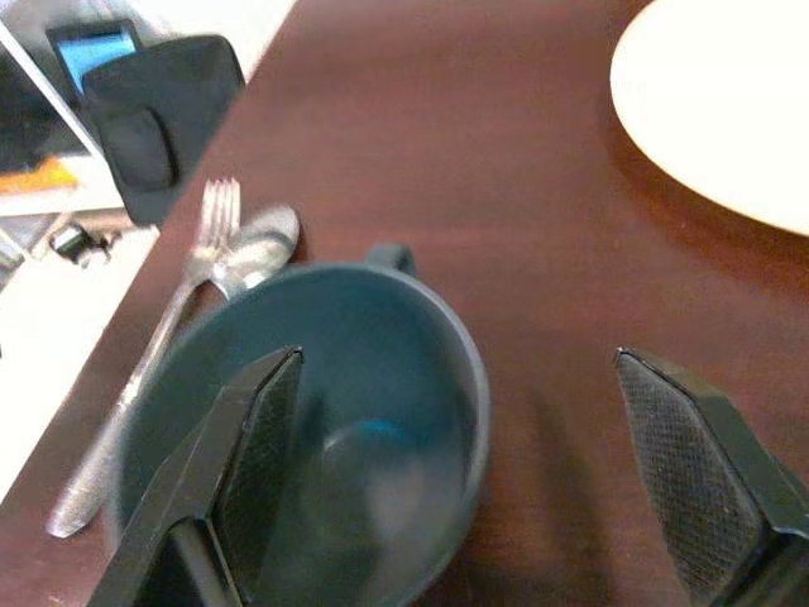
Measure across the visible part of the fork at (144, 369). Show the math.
Physical span ≈ 20.8 cm
Edges: (66, 537), (234, 180)
Span in the image = √((234 - 66)² + (537 - 180)²) = 395 px
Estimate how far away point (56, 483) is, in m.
0.214
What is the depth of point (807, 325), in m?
0.187
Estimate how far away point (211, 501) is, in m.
0.068
